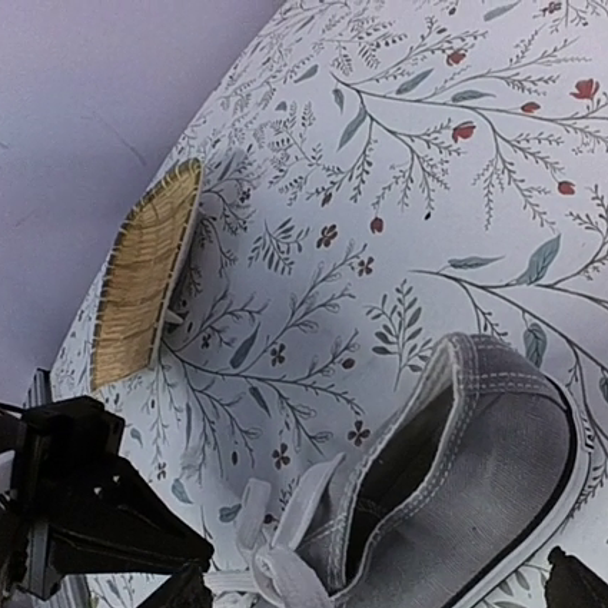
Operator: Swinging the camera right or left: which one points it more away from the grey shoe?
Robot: Left.
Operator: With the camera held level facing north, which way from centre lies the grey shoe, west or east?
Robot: East.
